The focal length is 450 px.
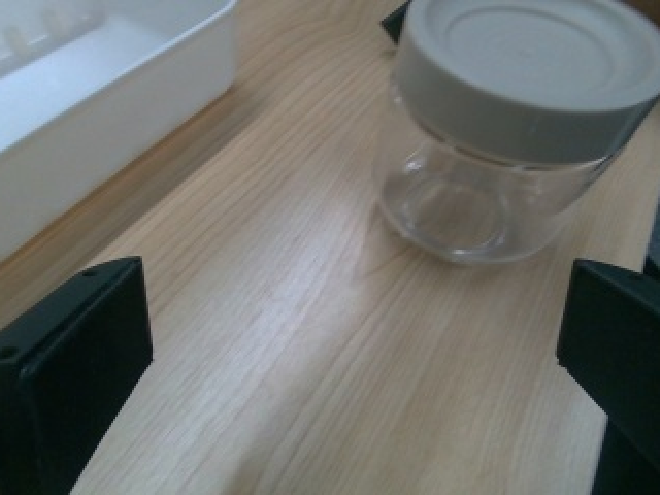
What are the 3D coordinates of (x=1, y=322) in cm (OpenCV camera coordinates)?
(-12.5, 2.9, 16.5)

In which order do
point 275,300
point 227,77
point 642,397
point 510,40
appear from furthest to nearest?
point 227,77 → point 275,300 → point 510,40 → point 642,397

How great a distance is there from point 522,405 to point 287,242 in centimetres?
10.9

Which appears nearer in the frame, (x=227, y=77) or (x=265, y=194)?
(x=265, y=194)

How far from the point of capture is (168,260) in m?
0.185

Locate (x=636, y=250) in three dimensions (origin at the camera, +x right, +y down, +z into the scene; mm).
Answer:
(136, 1, 202)

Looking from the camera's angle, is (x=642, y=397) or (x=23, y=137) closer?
(x=642, y=397)

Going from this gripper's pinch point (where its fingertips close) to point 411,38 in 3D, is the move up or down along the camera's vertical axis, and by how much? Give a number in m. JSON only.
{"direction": "up", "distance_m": 0.070}

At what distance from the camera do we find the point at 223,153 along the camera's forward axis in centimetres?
22.5

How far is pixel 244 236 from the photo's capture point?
0.639 ft

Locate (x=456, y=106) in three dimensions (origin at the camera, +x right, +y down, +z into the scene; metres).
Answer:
(0.036, -0.040, 0.127)

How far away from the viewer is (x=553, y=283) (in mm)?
189

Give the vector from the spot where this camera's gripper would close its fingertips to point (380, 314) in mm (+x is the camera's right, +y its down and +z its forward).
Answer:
(14, 19, 62)

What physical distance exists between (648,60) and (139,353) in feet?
0.521

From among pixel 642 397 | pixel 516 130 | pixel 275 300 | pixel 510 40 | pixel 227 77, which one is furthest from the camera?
pixel 227 77

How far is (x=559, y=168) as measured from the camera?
13.2 cm

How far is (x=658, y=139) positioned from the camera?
248 mm

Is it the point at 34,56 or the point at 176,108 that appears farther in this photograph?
the point at 34,56

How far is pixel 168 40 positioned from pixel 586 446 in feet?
0.963

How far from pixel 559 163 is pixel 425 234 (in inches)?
2.26

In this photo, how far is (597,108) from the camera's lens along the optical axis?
118 mm

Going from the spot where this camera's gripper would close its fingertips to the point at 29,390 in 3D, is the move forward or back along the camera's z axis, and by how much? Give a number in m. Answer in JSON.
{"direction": "back", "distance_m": 0.057}

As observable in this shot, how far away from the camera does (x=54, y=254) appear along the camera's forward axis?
0.184 m

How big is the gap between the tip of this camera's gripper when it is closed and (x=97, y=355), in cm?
6.2

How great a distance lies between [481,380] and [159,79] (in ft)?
0.588

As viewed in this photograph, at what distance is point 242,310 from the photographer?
174 mm
